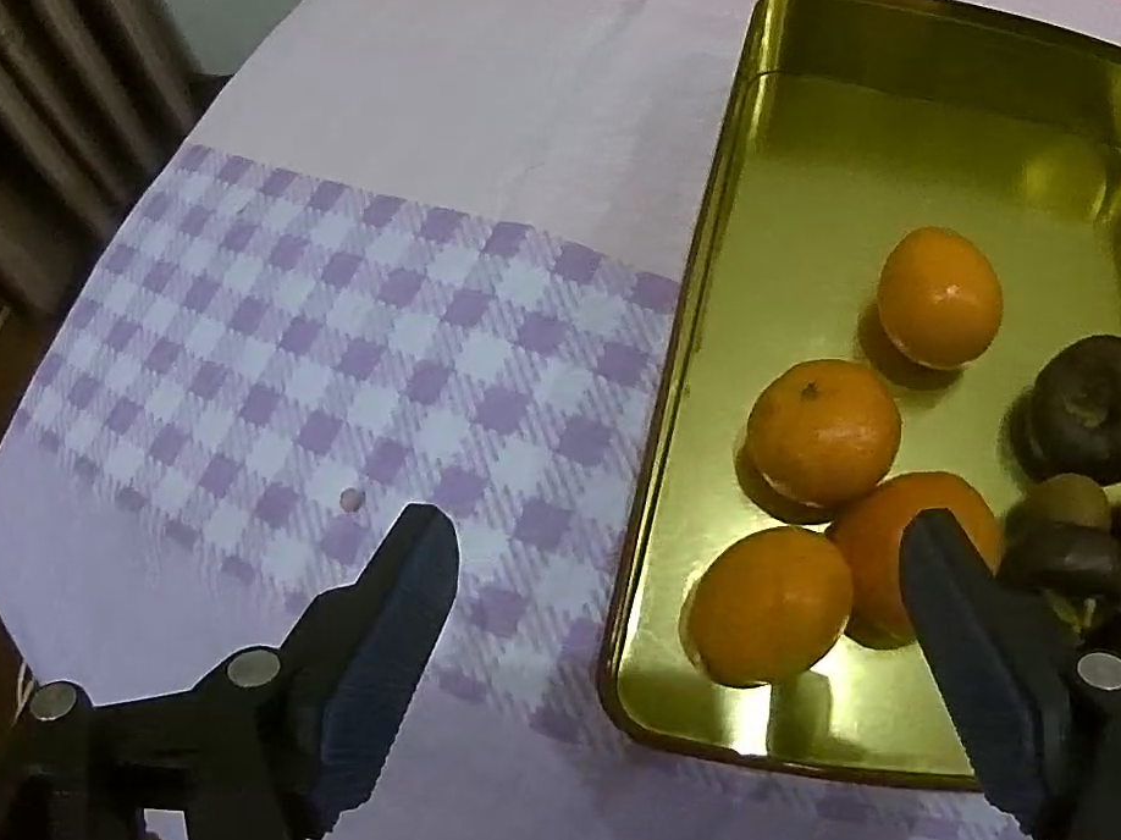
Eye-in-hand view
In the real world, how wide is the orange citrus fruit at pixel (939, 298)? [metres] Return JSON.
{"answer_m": 0.038}
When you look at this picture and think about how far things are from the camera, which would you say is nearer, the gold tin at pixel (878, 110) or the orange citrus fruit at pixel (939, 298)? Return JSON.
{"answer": "orange citrus fruit"}
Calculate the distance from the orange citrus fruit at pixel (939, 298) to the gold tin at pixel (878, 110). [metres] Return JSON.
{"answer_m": 0.103}
